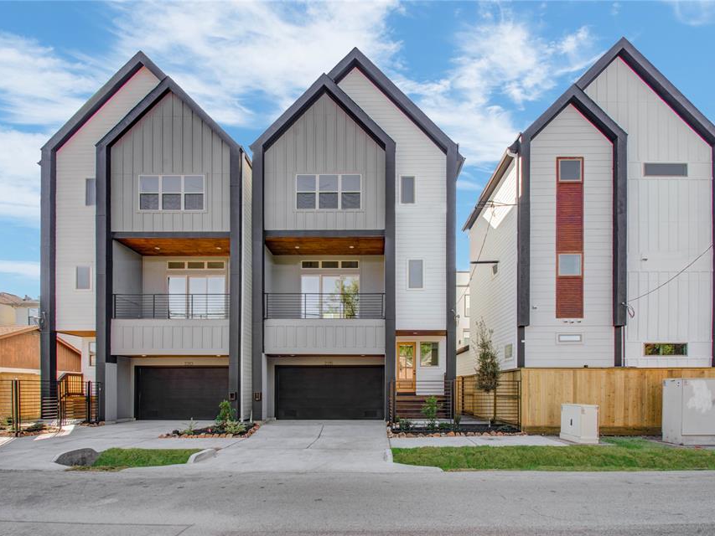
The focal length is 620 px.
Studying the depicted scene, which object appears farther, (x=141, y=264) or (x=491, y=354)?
(x=141, y=264)

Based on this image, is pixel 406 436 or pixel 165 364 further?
pixel 165 364

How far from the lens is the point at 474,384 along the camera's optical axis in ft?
70.6

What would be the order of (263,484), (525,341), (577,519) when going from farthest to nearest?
(525,341) > (263,484) > (577,519)

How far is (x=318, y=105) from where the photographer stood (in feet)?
71.5

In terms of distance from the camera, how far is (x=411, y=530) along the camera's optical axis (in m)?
7.74

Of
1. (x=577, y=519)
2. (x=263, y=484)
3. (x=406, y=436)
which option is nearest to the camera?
(x=577, y=519)

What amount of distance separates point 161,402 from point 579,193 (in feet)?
55.3

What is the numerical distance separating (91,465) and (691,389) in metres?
14.2

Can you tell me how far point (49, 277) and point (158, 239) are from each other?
4007 mm

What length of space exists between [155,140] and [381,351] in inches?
423

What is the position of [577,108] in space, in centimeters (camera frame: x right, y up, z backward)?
(750, 543, -2125)

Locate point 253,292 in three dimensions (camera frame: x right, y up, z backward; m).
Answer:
(-3.55, -0.84, -21.11)

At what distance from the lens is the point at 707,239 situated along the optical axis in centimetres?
2114

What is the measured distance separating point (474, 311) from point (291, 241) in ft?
35.5

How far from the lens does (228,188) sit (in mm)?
21157

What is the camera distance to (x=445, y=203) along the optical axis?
21.6 m

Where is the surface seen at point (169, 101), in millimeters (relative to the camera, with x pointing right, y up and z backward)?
(-6553, 5805, -21524)

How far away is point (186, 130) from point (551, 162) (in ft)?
41.4

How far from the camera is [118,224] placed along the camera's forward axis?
2127cm

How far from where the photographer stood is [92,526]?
26.1 feet

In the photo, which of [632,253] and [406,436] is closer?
[406,436]

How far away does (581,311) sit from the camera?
67.7ft
